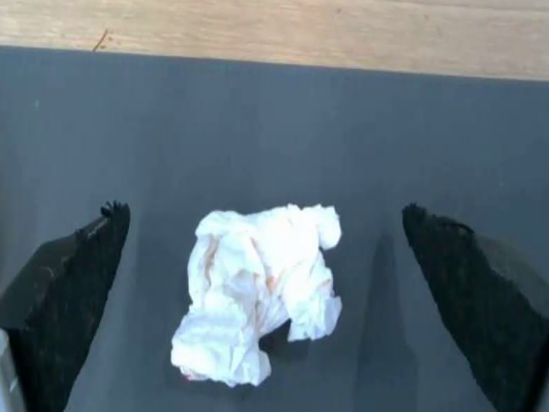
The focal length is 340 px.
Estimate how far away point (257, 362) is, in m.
0.101
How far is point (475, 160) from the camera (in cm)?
14.1
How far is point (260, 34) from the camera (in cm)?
16.2
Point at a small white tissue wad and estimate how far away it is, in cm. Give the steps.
Pixel: (258, 273)
Opposite edges: (190, 295), (334, 295)
Apparent span = 334 − 190 = 144 px
Real span ≈ 4.4 cm
Distance = focal length × real span / apparent span = 340 × 4.4 / 144 = 10.4 cm
